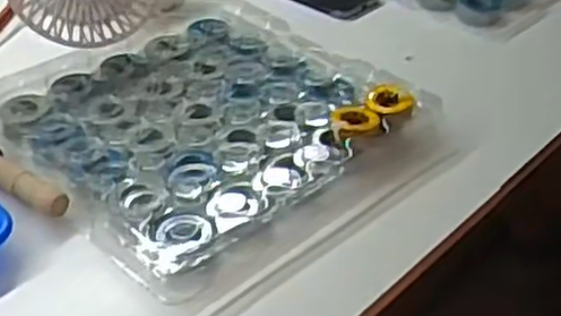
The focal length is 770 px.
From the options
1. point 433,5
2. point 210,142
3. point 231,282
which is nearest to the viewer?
point 231,282

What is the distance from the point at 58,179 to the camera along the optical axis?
1.984 ft

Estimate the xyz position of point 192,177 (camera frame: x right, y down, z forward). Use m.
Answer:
(-0.068, 0.015, 0.603)

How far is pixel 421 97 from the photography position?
2.197ft

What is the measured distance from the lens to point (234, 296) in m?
0.55

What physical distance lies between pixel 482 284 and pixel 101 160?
0.85 m

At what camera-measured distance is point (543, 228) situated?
1246 mm

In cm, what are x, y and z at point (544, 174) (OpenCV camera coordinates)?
(42.6, 2.7, 125.3)

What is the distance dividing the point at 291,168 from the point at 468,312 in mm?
785

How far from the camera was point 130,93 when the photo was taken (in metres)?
0.70

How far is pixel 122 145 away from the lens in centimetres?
63.9

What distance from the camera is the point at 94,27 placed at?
2.409 feet

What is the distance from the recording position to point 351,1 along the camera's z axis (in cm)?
88.5

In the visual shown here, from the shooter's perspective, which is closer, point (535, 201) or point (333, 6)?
point (333, 6)

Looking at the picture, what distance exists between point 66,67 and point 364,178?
30.6 cm

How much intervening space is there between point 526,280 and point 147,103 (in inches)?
31.86

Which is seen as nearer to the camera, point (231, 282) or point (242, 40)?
point (231, 282)

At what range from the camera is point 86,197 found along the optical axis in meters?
0.59

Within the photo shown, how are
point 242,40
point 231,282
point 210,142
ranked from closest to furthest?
point 231,282, point 210,142, point 242,40

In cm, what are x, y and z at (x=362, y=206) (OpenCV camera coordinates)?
(6.4, 3.8, 61.1)

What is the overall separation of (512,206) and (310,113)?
0.70 meters

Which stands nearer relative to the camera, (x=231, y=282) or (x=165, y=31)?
(x=231, y=282)

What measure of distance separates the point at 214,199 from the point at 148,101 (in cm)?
15.5
